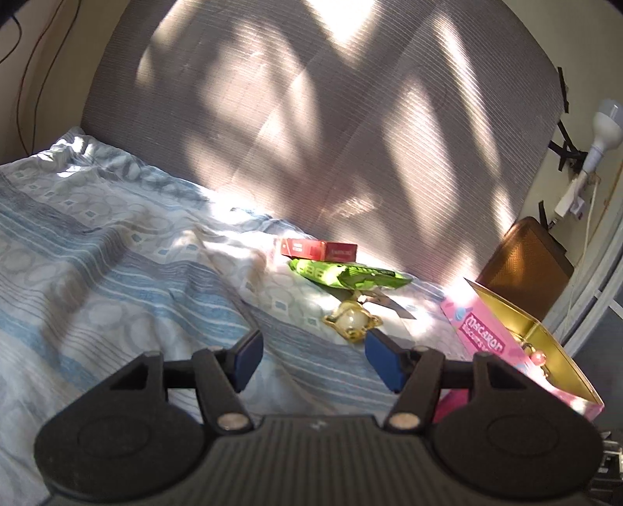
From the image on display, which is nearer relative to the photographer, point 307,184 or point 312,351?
point 312,351

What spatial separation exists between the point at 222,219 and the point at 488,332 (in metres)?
0.416

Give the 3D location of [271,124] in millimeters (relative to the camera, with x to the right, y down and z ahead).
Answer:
(-66, -201, 368)

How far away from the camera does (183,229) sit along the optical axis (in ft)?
0.940

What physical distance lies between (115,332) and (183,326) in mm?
48

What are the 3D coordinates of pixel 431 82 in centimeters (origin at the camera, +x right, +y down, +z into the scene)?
(17.1, -28.0, 34.9)

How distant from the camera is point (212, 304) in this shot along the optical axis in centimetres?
20.8

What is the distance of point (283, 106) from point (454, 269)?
1.389 ft

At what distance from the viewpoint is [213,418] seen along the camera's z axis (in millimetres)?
60

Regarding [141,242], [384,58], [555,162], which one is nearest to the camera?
[141,242]

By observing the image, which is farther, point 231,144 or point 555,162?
point 555,162

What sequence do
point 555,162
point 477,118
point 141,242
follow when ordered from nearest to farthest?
1. point 141,242
2. point 477,118
3. point 555,162

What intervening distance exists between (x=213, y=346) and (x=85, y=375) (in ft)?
0.286

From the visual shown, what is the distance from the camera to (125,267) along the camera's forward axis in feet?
0.663

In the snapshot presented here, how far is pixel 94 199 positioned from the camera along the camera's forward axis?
251 millimetres

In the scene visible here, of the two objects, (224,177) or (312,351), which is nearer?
(312,351)

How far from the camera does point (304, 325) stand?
0.866ft

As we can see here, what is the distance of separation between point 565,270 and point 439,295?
16.67 inches

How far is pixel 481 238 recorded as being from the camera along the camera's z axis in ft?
1.641

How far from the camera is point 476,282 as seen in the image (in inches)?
21.26

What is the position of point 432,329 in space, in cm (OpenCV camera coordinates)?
(17.0, 9.2, 40.4)

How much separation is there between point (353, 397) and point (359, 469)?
0.583 ft

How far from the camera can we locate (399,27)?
0.302 meters
